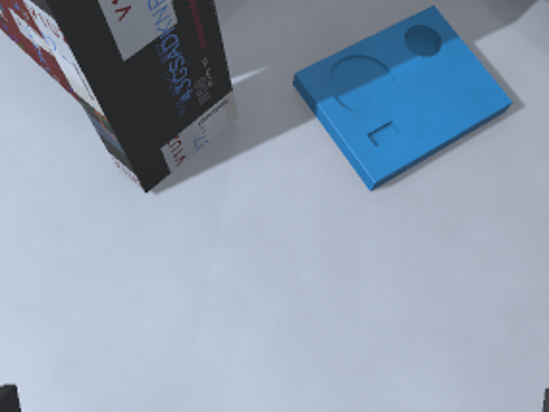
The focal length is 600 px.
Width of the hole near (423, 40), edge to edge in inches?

~1 inch

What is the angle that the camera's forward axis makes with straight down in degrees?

~22 deg

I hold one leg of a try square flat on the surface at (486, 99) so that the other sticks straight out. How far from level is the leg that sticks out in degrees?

~90 deg

